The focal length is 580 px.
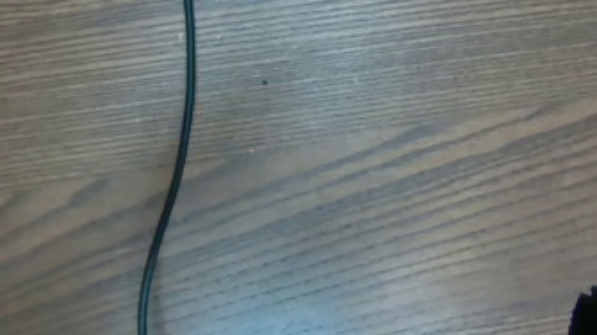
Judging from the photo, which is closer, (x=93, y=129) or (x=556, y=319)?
(x=93, y=129)

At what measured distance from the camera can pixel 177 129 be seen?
0.31 m

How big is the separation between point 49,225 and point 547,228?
28.0 cm

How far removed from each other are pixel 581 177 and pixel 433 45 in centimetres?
11.4

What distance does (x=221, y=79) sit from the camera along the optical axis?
312 millimetres

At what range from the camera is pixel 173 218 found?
32.1 cm

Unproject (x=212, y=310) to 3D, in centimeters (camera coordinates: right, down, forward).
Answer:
(-4.9, 8.0, 33.1)

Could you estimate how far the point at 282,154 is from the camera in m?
0.32

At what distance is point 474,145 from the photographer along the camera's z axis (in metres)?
0.33

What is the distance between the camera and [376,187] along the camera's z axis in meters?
0.33

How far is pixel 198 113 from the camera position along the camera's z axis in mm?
314

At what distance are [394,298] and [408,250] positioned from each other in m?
0.03

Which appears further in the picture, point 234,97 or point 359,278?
point 359,278

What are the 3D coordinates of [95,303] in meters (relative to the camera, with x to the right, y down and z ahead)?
(-0.114, 0.076, 0.325)

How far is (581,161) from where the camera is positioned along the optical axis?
13.20 inches

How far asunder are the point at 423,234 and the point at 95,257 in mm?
184

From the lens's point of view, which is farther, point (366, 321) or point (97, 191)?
point (366, 321)

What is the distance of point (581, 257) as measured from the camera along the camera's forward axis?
1.129ft

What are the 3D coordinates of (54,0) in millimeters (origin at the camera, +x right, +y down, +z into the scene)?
(-131, -89, 298)

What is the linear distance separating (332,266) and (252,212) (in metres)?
0.06

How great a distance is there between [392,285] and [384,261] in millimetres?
16
